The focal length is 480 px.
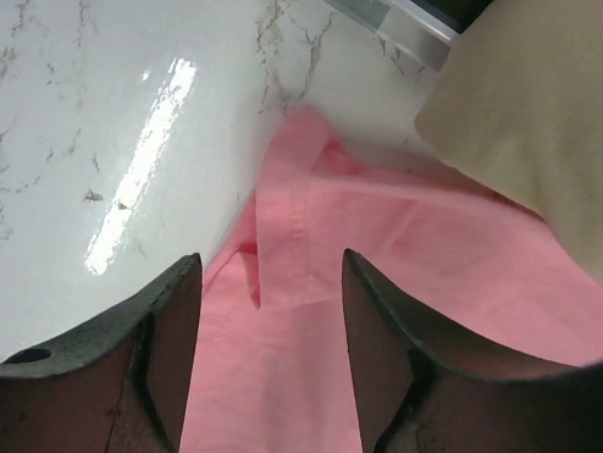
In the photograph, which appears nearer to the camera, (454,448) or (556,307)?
(454,448)

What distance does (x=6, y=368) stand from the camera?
2.49 inches

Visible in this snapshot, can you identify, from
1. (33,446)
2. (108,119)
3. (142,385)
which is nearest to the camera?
(33,446)

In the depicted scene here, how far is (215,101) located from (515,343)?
0.674 feet

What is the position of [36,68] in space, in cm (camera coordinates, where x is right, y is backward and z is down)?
(-11.7, -20.0, -6.9)

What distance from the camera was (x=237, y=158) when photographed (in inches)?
8.73

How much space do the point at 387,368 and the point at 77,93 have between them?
183 millimetres

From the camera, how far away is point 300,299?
238mm

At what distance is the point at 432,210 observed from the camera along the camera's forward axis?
239 mm

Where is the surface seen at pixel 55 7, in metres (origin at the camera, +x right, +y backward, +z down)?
(-0.104, -0.192, -0.093)

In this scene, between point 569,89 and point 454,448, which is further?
point 569,89

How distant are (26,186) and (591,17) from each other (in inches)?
9.37

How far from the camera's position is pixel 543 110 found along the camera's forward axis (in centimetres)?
16.1

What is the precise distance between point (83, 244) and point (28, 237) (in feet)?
0.089

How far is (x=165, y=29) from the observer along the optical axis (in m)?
0.199

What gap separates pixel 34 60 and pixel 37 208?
2.73 inches

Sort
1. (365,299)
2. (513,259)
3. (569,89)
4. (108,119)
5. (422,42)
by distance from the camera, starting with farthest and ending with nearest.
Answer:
(513,259) → (108,119) → (422,42) → (569,89) → (365,299)

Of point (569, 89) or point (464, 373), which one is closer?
point (464, 373)

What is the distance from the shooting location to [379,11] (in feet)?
0.609

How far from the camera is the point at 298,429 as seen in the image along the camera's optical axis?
0.282 metres

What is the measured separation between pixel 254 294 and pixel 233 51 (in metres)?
0.115

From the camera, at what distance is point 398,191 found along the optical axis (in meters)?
0.220

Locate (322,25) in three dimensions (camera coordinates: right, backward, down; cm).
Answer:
(0.9, -20.3, -8.7)
